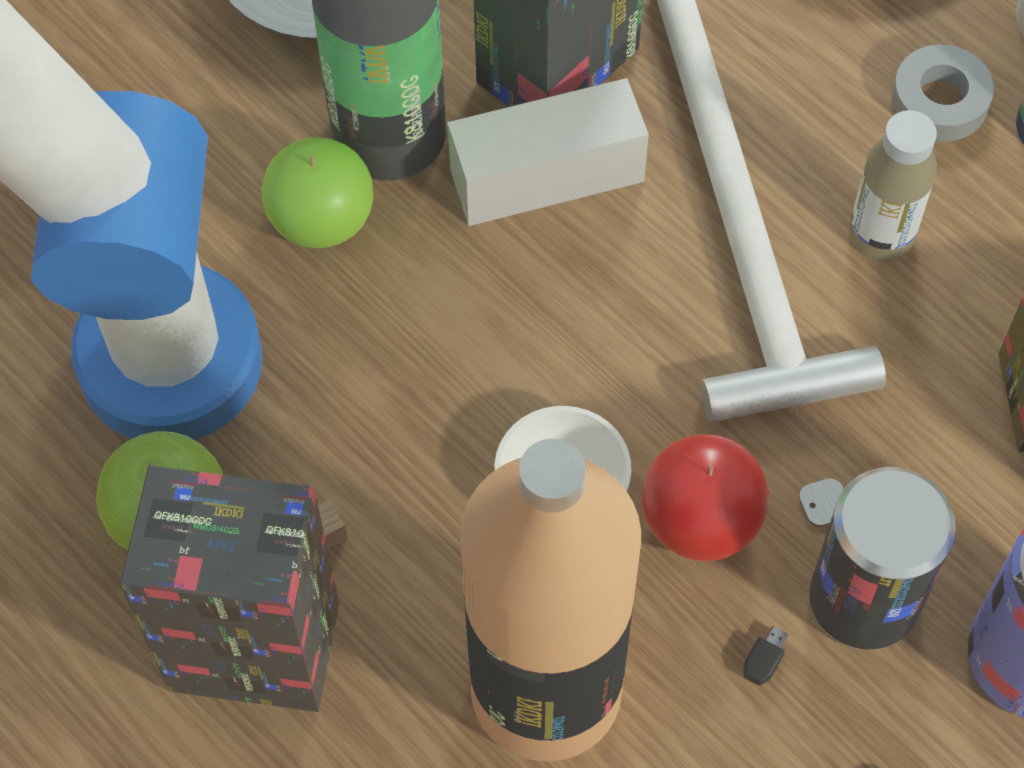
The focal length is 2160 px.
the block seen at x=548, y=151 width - 0.07 m
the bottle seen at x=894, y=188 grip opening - 0.04 m
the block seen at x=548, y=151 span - 0.13 m
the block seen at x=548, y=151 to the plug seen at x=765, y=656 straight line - 0.34 m
